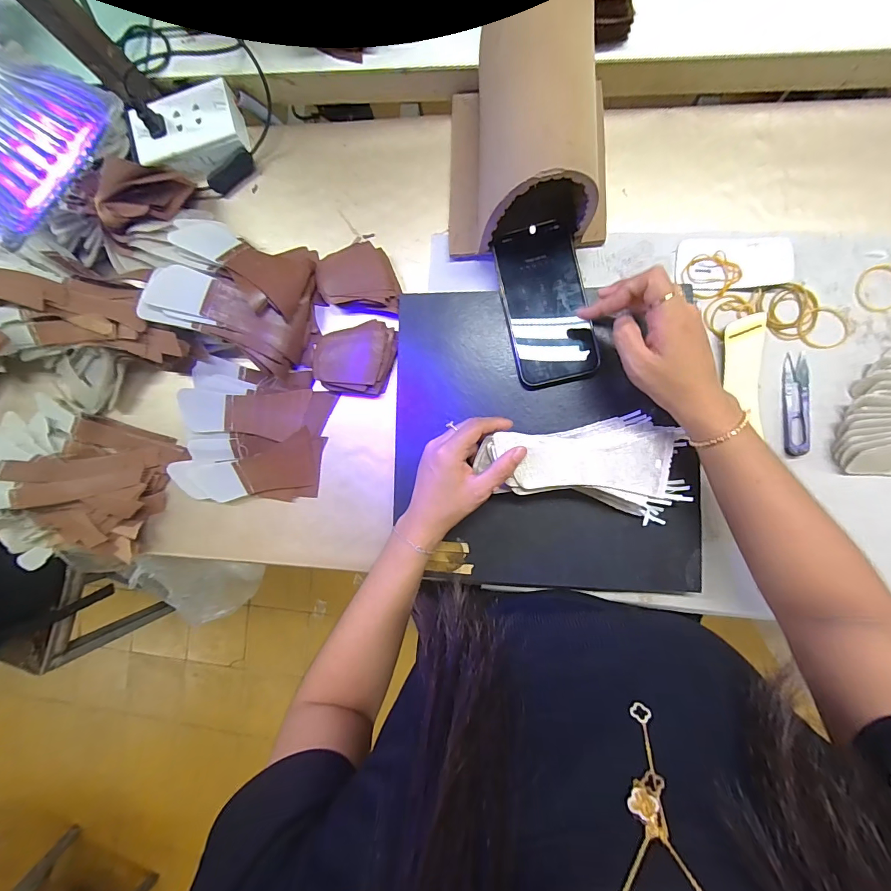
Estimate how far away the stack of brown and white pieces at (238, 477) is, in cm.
45.9
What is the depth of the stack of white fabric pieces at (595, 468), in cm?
37.6
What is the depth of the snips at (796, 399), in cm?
39.3
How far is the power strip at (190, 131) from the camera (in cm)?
46.9
